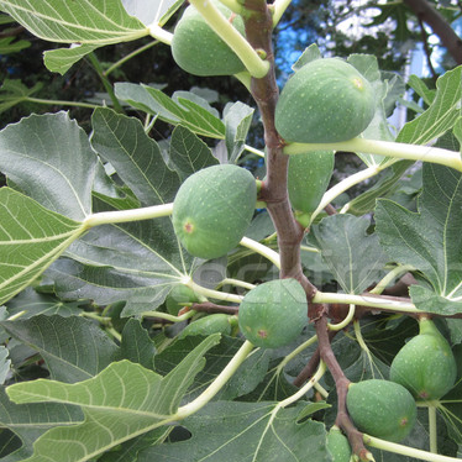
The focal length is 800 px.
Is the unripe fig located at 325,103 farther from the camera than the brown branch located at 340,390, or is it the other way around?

The brown branch is further.

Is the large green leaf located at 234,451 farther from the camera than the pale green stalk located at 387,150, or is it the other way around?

The large green leaf is further.

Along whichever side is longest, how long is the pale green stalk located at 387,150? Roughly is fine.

around 8 cm

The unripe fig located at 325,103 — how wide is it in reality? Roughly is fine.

About 4 cm across.

